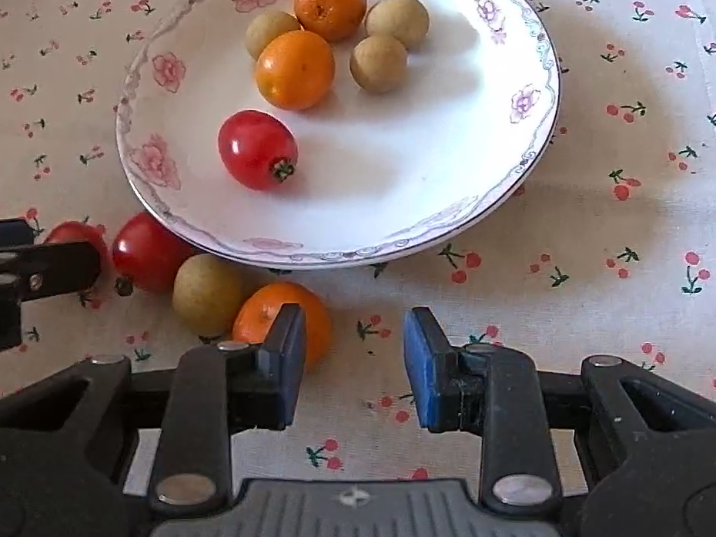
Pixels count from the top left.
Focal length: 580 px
To describe the white floral plate near (396, 170) compared to the tan round fruit near (379, 59) in real life, which word is inaccurate, smaller or bigger?
=> smaller
Set down on a tray, which would leave more free space on it, the tan round fruit near (379, 59) or the white floral plate near (396, 170)?
=> the tan round fruit
